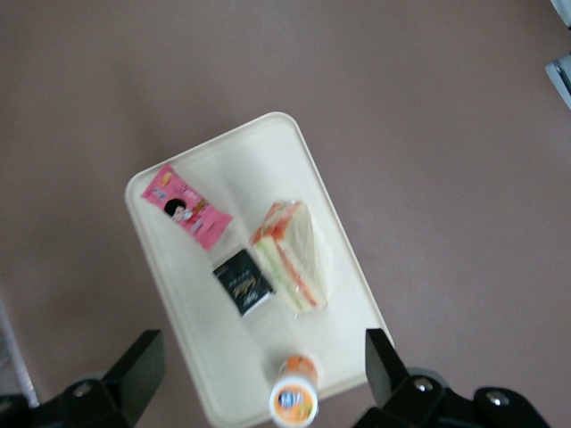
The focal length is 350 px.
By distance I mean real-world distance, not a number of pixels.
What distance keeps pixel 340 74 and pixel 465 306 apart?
1.165 ft

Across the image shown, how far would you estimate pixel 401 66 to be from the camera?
473mm

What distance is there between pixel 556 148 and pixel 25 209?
75.5 centimetres

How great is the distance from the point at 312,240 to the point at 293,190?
2.90 inches

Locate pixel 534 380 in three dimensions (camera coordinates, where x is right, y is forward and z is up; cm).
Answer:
(31.1, 43.1, -21.0)

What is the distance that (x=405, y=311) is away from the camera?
0.452 m

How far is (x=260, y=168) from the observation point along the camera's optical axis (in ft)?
1.578

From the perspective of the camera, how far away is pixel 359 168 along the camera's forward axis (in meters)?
0.469

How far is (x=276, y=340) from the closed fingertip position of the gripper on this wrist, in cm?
33.0

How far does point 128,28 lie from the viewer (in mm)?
516

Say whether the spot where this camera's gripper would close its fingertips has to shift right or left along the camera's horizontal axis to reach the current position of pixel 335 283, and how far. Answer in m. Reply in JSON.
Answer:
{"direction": "right", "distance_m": 0.071}

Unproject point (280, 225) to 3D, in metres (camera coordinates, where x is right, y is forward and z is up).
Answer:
(-0.010, 0.385, -0.012)

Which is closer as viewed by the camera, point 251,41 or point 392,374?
point 392,374

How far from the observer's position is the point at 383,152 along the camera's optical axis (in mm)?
467

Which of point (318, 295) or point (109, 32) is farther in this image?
point (109, 32)

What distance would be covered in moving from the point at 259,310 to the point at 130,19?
0.475 metres

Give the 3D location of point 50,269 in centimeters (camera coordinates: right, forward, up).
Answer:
(-35.3, 50.3, -8.2)

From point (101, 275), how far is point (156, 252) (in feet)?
0.297

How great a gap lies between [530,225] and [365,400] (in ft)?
1.035

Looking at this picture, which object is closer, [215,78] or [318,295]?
[318,295]

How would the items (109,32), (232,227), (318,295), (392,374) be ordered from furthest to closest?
(109,32), (232,227), (318,295), (392,374)

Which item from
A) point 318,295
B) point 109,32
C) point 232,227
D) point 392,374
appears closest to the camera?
point 392,374

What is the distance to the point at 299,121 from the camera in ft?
1.577

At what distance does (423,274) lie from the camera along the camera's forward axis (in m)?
0.452

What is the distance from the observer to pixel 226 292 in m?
0.447

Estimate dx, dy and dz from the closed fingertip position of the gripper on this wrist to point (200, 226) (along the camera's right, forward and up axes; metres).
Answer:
(-0.106, 0.292, 0.037)

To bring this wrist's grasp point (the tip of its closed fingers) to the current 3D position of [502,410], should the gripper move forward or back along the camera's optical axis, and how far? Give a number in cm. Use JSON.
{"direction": "back", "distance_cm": 7.1}
